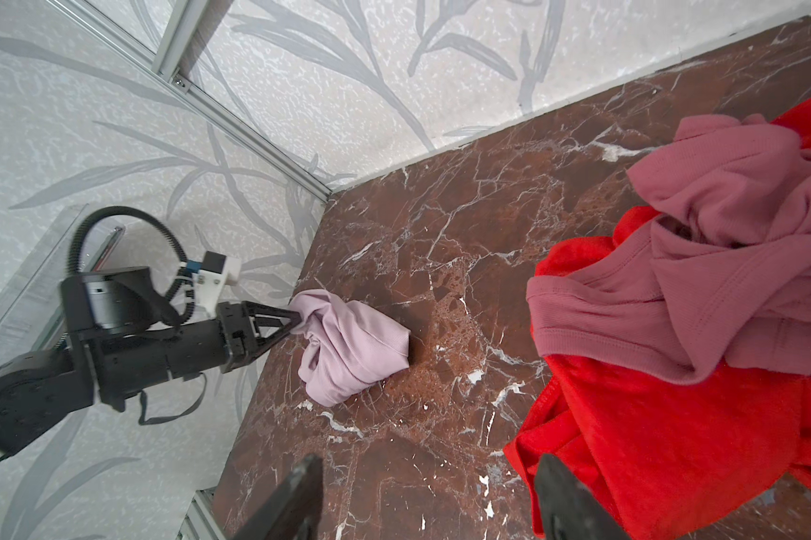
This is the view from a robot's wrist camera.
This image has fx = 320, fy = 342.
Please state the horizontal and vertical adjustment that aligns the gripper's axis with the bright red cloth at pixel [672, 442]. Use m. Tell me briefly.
It's 0.158 m to the right and 0.086 m down.
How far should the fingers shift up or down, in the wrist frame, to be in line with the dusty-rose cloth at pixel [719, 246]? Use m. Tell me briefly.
0.018 m up relative to the gripper axis.
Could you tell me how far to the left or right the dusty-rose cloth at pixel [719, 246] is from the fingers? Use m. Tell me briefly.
Approximately 0.186 m to the right.
